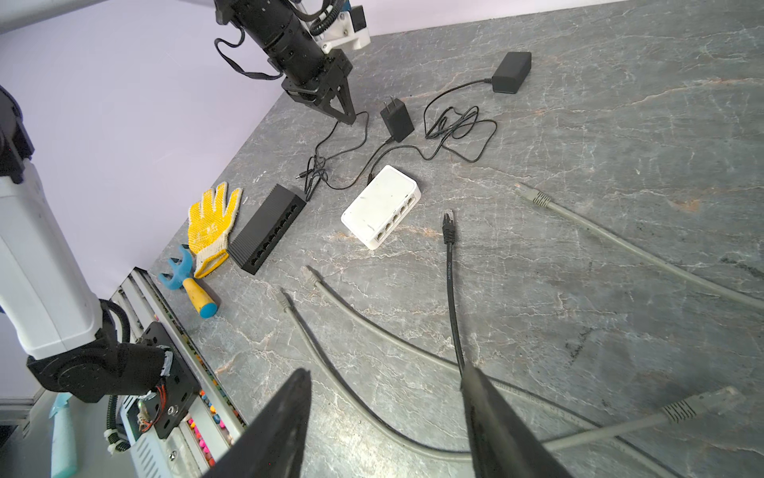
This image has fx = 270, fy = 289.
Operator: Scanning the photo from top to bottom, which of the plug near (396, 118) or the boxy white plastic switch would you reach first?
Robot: The plug.
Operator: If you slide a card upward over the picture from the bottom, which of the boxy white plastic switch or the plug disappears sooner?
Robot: The boxy white plastic switch.
